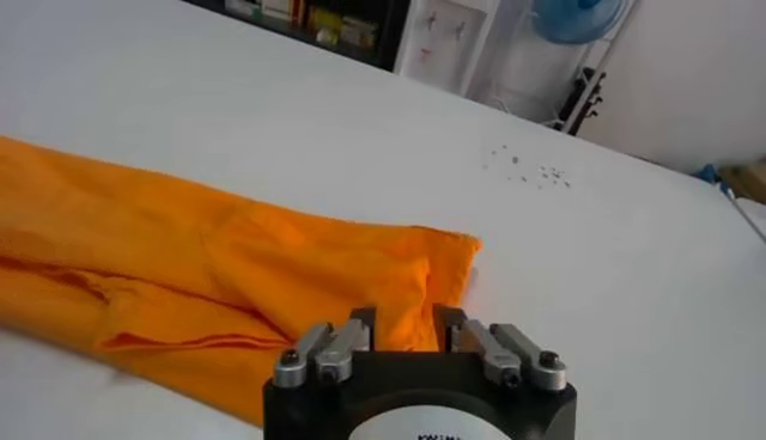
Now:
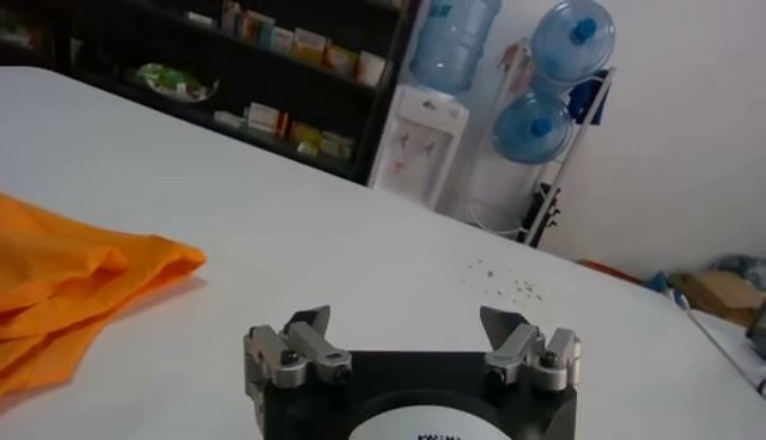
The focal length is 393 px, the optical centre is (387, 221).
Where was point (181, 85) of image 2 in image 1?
out of view
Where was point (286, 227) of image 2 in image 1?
[297, 113]
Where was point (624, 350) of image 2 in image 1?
[653, 237]
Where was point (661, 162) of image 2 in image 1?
[733, 35]
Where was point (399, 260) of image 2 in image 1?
[417, 145]
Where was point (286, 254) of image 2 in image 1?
[297, 140]
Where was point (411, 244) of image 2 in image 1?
[431, 130]
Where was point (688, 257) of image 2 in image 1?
[744, 148]
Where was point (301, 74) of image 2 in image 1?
out of view
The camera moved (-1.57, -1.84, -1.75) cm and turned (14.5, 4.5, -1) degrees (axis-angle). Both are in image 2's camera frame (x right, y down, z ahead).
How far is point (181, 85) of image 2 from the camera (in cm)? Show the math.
Same point in image 1: out of view, so can't triangulate
Depth ≈ 172.5 cm
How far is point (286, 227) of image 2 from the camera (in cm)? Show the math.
Same point in image 1: (297, 113)
Lens distortion: small
Corrected for the turn = (297, 113) rotated by (-14.5, -4.5, 1) degrees = (269, 212)
Parallax in x = 269 − 286 = -17 px
Pixels from centre = 269 − 387 = -118 px
Depth = (focal length × move right − pixels from centre × move ahead) / parallax = (393 × (-1.57) − (-118) × (-1.75)) / (-17) = (-617.01 − 206.5) / (-17) = -823.51 / (-17) = 48.4 cm
